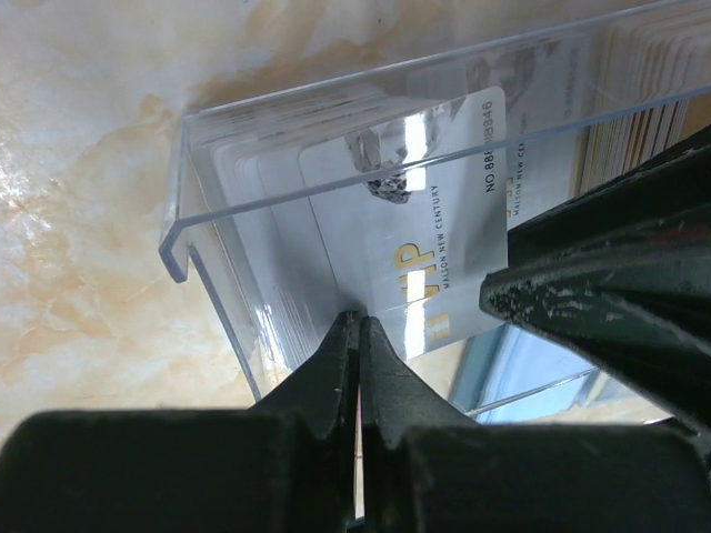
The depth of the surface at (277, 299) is 14.1 centimetres.
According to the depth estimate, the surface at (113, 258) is 15.4 centimetres from the camera.
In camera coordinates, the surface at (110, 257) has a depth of 15.3 centimetres.
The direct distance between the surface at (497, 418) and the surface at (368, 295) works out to 15.5 centimetres.
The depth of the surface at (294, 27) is 12.9 centimetres.
